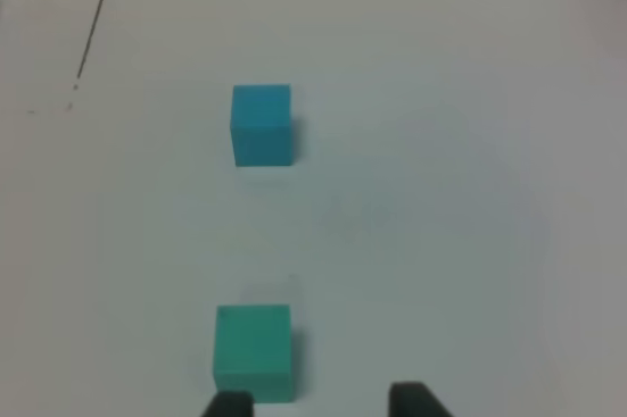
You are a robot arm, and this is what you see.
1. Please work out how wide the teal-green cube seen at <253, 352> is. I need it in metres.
0.041 m wide.
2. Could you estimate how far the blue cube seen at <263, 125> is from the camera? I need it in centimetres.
Its depth is about 45.2 cm.
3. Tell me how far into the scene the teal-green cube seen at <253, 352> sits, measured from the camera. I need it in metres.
Estimated at 0.352 m.
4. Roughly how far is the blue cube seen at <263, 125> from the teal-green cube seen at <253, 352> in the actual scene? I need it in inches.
Around 6.6 in, point to point.
